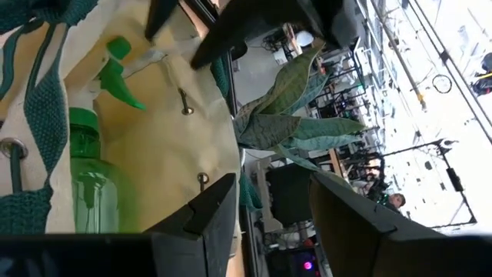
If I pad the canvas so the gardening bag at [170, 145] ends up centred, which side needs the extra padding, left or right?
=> left
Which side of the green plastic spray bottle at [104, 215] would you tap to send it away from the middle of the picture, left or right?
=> right
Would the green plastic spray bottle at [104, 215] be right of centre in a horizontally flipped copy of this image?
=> yes
